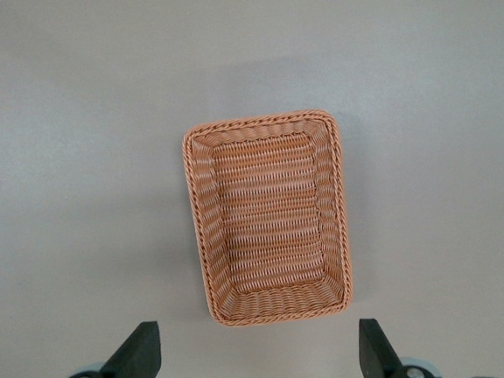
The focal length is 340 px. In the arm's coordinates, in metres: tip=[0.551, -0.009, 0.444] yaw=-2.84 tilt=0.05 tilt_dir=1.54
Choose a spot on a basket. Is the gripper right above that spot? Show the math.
Basket: pixel (265, 174)
Spot straight below the gripper: (277, 196)
Error right in the picture ~ -0.019 m
Error up in the picture ~ 0.039 m
Picture right, in the arm's axes = (cos(yaw), sin(yaw)) = (cos(-2.84), sin(-2.84)) = (-0.955, -0.297)
Picture up, in the arm's axes = (-sin(yaw), cos(yaw)) = (0.297, -0.955)
Move = error right * picture right + error up * picture up = -0.019 * (-0.955, -0.297) + 0.039 * (0.297, -0.955) = (0.030, -0.032) m
Goal = tip + move = (0.551, -0.009) + (0.030, -0.032) = (0.581, -0.041) m
Length of the move = sqrt(0.030**2 + (-0.032)**2) = 0.044 m
Lined up (within 0.02 m)? 0.044 >= 0.02, so no
